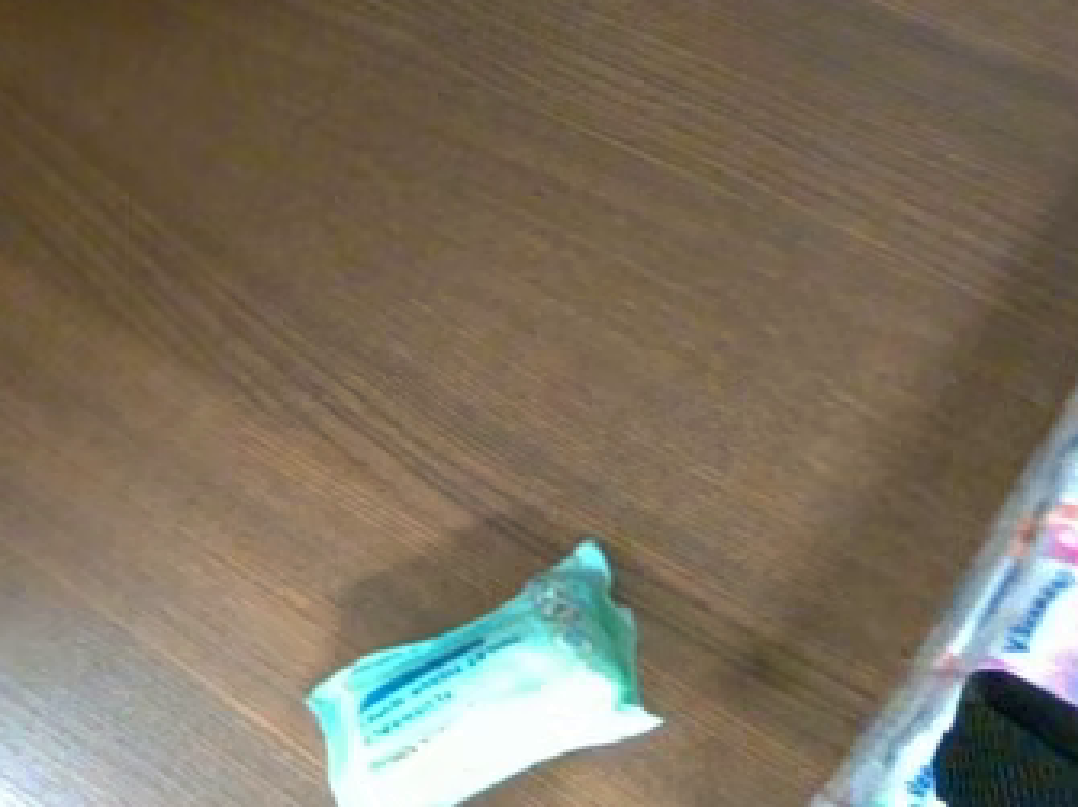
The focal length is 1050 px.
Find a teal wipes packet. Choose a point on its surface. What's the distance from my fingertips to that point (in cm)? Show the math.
Where the fingertips would meet: pixel (430, 735), depth ≈ 9.5 cm
Teal wipes packet: pixel (461, 705), depth ≈ 33.8 cm
Forward = object depth - fingertip depth = 33.8 - 9.5 = 24.3 cm
Right of the fingertips ≈ 0.8 cm
Down from the fingertips ≈ 7.6 cm
Straight-line distance = √(forward² + right² + down²) = √(24.3² + 0.8² + 7.6²) = 25.5 cm
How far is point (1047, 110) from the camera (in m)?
0.408
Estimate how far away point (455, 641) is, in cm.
35.8
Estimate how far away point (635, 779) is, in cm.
36.5
